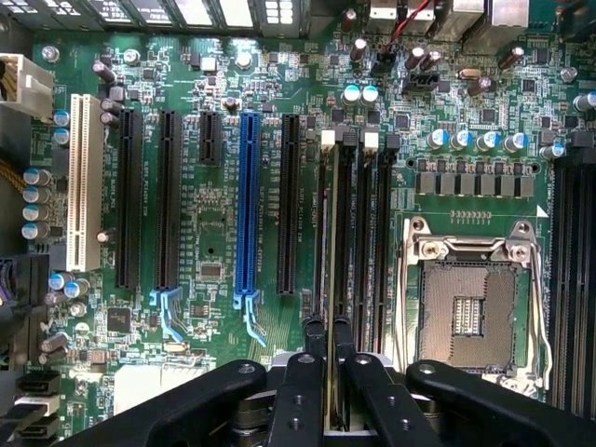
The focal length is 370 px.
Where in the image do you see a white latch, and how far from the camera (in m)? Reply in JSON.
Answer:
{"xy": [327, 140], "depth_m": 0.173}

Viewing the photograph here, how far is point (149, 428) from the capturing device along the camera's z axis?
0.246 ft

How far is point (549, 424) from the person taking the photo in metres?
0.077

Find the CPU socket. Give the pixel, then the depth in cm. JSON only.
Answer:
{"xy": [467, 312], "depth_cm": 19.1}

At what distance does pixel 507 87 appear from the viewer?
19.2 cm

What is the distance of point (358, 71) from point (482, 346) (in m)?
0.159

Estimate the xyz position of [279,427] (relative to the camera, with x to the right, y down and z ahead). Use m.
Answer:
(-0.004, 0.041, 0.074)

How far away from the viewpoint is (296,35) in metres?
0.189

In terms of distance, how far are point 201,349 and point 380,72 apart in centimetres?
17.3

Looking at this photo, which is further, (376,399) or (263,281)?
(263,281)

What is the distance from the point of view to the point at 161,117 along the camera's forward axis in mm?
181

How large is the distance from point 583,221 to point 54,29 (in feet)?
0.965

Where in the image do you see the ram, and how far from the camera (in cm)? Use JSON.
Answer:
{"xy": [329, 270], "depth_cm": 18.8}

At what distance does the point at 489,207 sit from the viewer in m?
0.192

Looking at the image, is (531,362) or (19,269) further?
(531,362)

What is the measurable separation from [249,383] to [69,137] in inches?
6.22

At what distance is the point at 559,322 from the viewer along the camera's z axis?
0.621ft

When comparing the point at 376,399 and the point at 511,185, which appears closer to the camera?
the point at 376,399

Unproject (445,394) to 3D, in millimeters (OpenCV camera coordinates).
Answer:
(39, 44, 95)

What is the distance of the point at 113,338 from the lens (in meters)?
0.193
